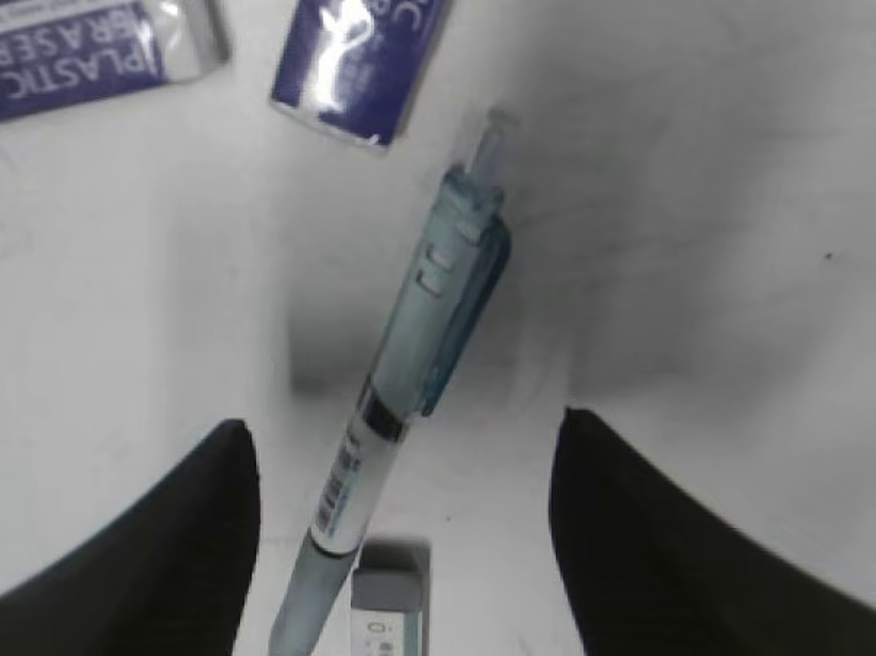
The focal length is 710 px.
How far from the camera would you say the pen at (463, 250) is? Roughly 11.7 cm.
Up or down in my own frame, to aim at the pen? Up.
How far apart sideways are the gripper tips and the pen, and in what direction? Right 1.0 cm.
